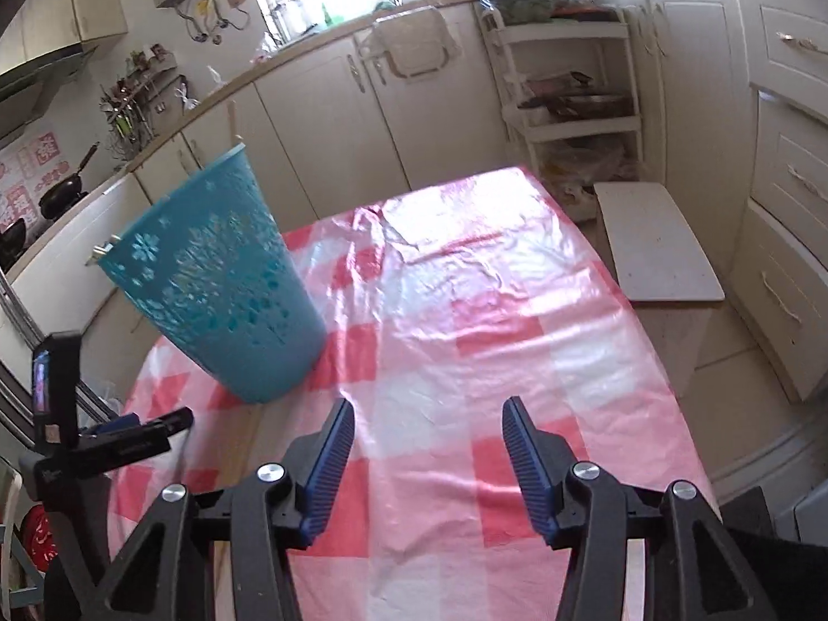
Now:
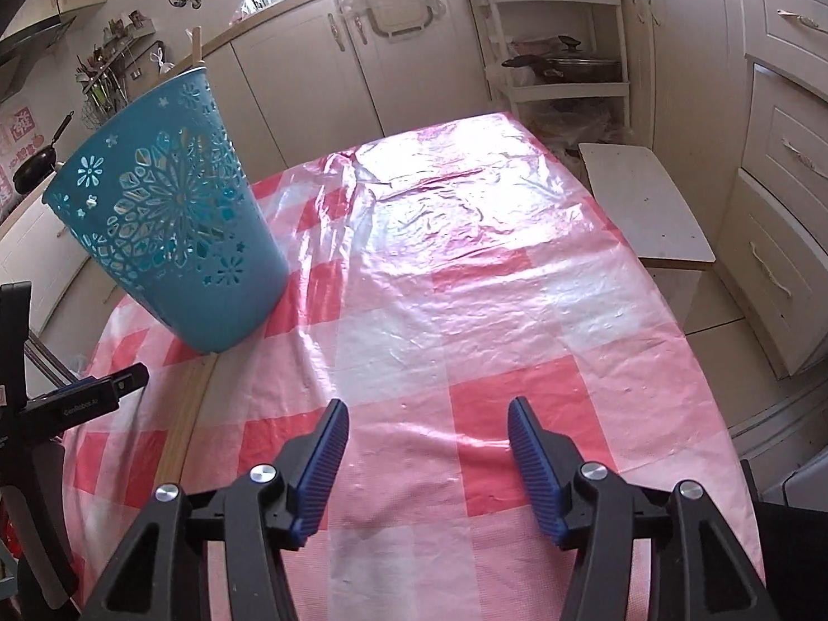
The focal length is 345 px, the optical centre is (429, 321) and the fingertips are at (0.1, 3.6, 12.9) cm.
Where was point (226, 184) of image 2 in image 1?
[270, 258]
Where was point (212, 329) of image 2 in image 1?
[259, 383]
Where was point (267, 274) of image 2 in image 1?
[307, 333]
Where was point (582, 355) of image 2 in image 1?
[582, 415]
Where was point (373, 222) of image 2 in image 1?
[403, 286]
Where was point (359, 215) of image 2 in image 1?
[389, 277]
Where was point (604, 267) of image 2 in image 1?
[607, 332]
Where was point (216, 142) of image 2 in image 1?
[258, 218]
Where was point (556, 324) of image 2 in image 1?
[561, 388]
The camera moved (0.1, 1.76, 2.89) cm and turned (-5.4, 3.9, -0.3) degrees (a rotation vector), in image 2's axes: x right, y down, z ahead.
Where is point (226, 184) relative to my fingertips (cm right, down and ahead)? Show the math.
Match in image 1: (270, 258)
Lens distortion: too large to triangulate
Depth ≈ 15.6 cm
Right of the camera ≈ -11.3 cm
Down from the camera ≈ -7.6 cm
Offset = (right, down, depth) - fingertips = (-11.3, -7.6, 15.6) - (0.1, 3.6, 12.9) = (-11.4, -11.2, 2.7) cm
Would the fingertips close on that exact spot? no
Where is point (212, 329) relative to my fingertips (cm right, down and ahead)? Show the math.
Match in image 1: (259, 383)
Lens distortion: too large to triangulate
Depth ≈ 18.3 cm
Right of the camera ≈ -13.4 cm
Down from the camera ≈ 0.5 cm
Offset = (right, down, depth) - fingertips = (-13.4, 0.5, 18.3) - (0.1, 3.6, 12.9) = (-13.5, -3.1, 5.4) cm
Would the fingertips close on that exact spot? no
